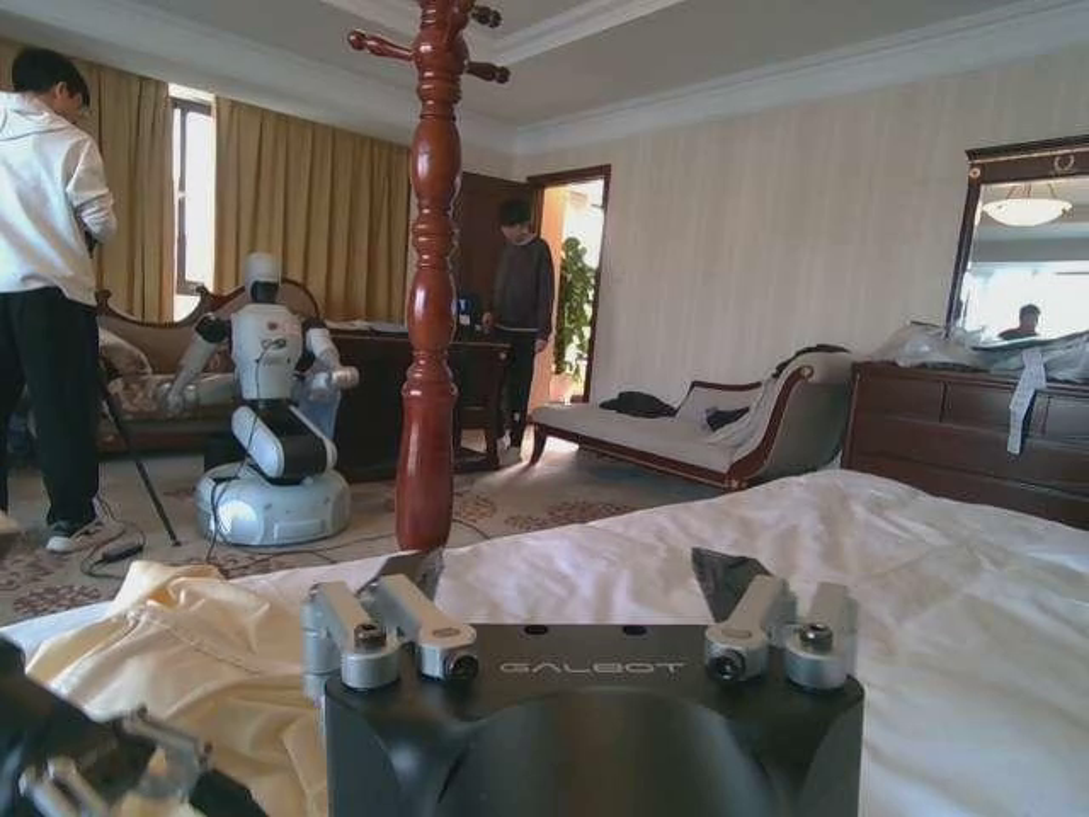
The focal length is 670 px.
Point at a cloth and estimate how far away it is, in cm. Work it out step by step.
Location: (58, 196)
Opposite edges: (58, 116), (58, 286)
Apparent span = 286 − 116 = 170 px
Actual span ≈ 53.7 cm
Distance = focal length × actual span / apparent span = 670 × 53.7 / 170 = 211.6 cm
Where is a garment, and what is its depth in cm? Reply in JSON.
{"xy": [46, 331], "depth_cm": 213.2}
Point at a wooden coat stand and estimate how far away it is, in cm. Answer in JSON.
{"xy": [439, 51], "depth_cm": 102.4}
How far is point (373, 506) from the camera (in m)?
3.292
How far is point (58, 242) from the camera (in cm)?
209.1
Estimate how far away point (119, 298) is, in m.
4.462
